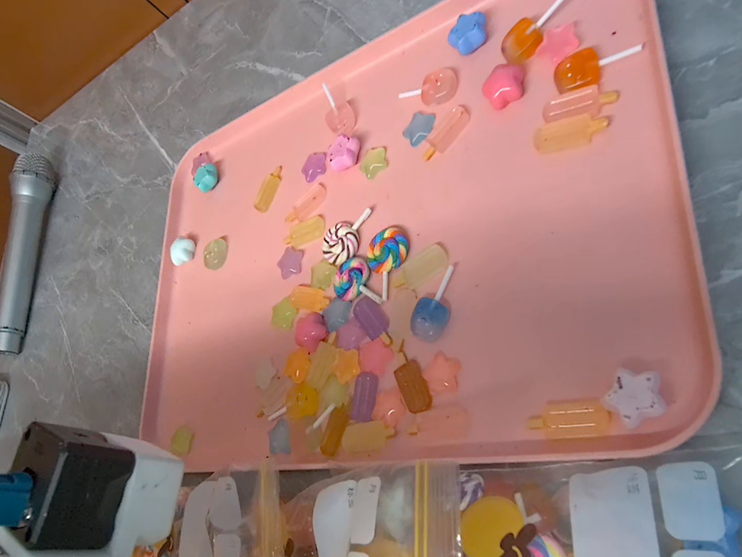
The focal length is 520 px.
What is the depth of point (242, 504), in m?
0.30
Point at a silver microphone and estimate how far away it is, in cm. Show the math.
Position in the image: (33, 177)
Edge pixels: (13, 354), (35, 155)
Apparent size = √((35 − 13)² + (354 − 155)²) = 200 px
Real size ≈ 22.8 cm
Depth = focal length × real size / apparent size = 520 × 22.8 / 200 = 59.3 cm
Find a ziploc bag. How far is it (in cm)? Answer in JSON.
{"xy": [369, 546], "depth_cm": 22.4}
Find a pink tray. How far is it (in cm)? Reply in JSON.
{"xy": [577, 297], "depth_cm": 24.9}
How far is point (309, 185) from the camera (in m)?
0.38
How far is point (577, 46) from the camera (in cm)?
27.7
